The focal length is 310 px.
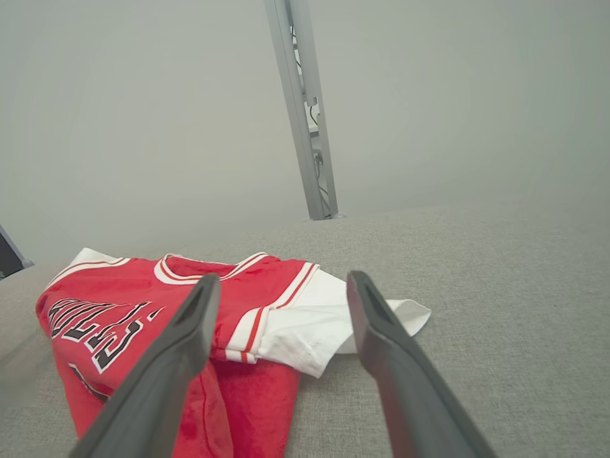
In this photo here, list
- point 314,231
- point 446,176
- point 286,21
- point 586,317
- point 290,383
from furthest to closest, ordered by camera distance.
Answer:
point 446,176, point 286,21, point 314,231, point 586,317, point 290,383

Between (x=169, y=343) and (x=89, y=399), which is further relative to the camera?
(x=89, y=399)

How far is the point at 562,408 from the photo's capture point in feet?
0.55

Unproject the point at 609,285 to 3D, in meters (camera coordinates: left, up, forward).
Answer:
(-0.226, -0.042, 0.241)

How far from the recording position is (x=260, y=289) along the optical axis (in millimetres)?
290

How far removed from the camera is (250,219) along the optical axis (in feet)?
2.55

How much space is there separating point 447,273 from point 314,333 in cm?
15.3

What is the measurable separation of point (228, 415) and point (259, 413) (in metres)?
0.02

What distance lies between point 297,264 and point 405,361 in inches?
9.86

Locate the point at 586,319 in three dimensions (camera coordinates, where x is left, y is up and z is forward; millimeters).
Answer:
(-189, -61, 216)

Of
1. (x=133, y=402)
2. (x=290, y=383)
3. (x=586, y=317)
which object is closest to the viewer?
(x=133, y=402)

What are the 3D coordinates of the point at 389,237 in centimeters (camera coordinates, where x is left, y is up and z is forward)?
(-9.4, -1.0, 36.4)

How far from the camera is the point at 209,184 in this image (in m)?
0.75

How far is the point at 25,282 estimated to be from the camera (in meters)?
0.46

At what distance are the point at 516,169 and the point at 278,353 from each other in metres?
0.66

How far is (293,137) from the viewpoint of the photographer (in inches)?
26.99

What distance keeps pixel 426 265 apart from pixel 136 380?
279 mm

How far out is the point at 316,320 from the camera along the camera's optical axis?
7.84 inches

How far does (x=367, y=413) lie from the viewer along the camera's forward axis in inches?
7.17

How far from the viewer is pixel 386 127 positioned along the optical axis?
0.65 m

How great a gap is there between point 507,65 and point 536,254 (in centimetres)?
44.4

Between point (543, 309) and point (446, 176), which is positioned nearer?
point (543, 309)

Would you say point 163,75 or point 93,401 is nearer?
point 93,401
